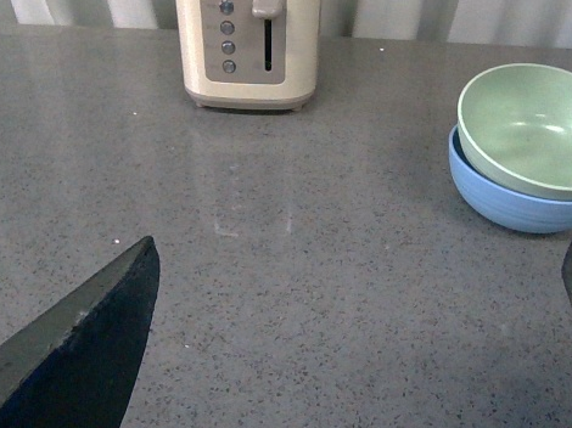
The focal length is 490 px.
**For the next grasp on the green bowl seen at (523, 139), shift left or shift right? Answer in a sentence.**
Aligning the TCP with the green bowl seen at (523, 139) requires a shift to the right.

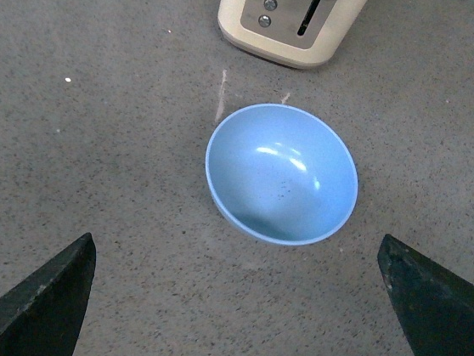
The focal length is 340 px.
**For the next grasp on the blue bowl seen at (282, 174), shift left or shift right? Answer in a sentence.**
Aligning the TCP with the blue bowl requires a shift to the right.

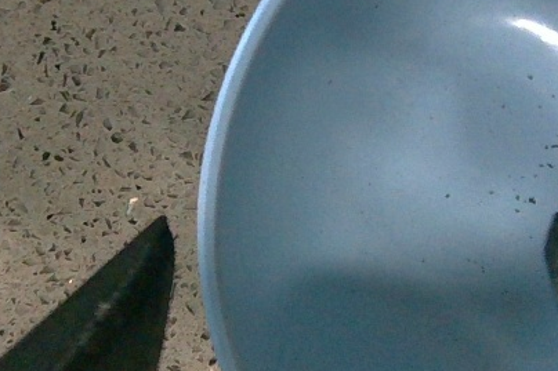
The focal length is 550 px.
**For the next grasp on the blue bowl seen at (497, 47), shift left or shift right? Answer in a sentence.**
Aligning the TCP with the blue bowl requires a shift to the right.

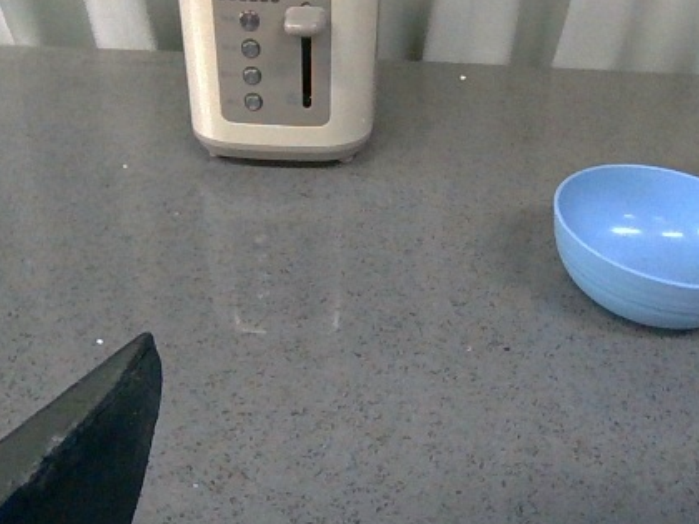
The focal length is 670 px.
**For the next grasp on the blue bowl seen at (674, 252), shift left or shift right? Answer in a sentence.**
Aligning the TCP with the blue bowl requires a shift to the right.

